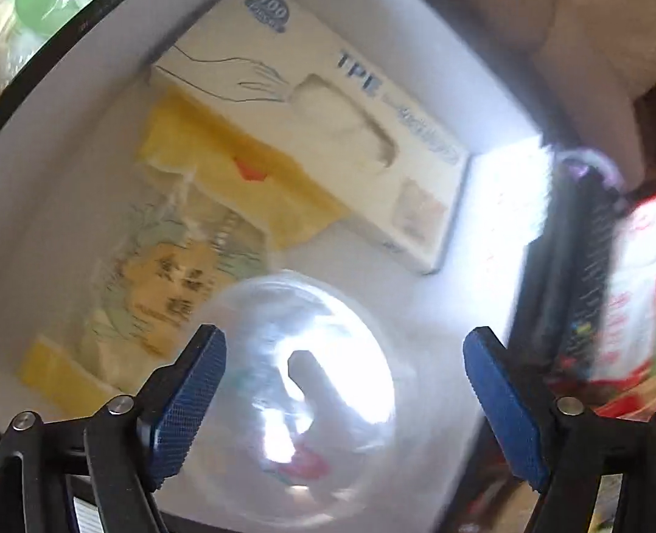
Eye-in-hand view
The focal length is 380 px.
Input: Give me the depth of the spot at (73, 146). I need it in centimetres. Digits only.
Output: 17.6
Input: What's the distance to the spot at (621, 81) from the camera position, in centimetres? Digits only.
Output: 92.7
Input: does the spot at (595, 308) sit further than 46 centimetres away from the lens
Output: No
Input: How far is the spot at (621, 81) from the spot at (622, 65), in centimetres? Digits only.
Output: 6.7
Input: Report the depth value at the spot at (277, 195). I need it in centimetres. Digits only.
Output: 24.8
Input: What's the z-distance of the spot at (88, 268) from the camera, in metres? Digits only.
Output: 0.188
